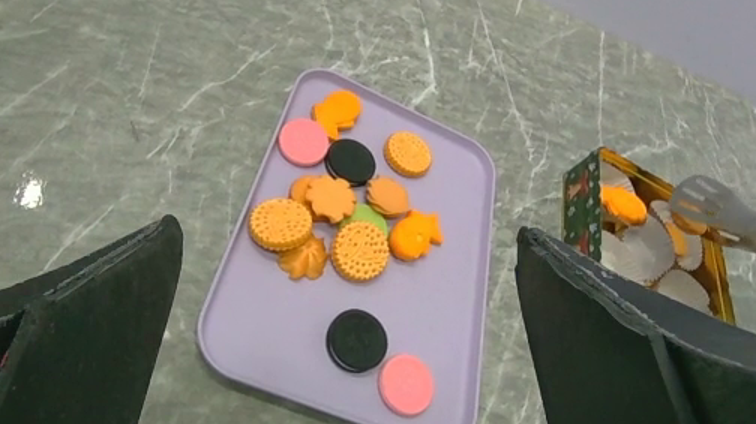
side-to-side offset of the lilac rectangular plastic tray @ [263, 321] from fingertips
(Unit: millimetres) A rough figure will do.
Something like 72 millimetres to the left.

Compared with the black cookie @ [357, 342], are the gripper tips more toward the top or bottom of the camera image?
The gripper tips are nearer the top of the camera image than the black cookie @ [357, 342].

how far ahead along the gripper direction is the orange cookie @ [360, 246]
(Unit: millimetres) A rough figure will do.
170 millimetres in the pointing direction.

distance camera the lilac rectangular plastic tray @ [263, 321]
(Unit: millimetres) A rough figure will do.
The lilac rectangular plastic tray @ [263, 321] sits about 423 millimetres away.

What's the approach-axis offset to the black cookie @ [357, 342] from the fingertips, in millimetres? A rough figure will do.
Still 94 millimetres.

